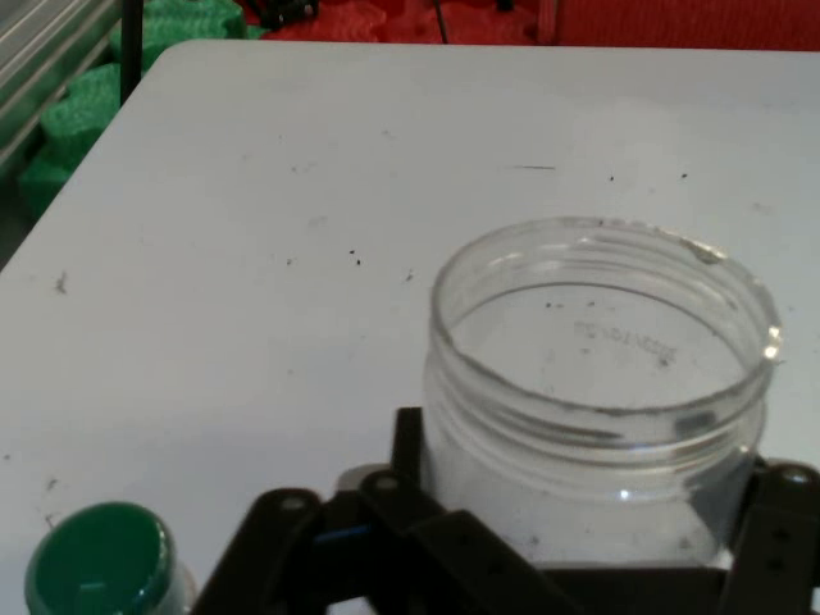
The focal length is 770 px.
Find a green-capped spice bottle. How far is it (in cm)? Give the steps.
Pixel: (100, 564)
Edge pixels: (31, 557), (176, 557)
Span in pixels = 176 - 31 = 145 px
Real span ≈ 3.6 cm
Distance from the camera = focal length · real span / span in pixels = 770 · 3.6 / 145 = 19.1 cm
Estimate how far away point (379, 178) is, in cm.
49.9
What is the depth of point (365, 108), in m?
0.565
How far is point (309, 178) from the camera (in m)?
0.502
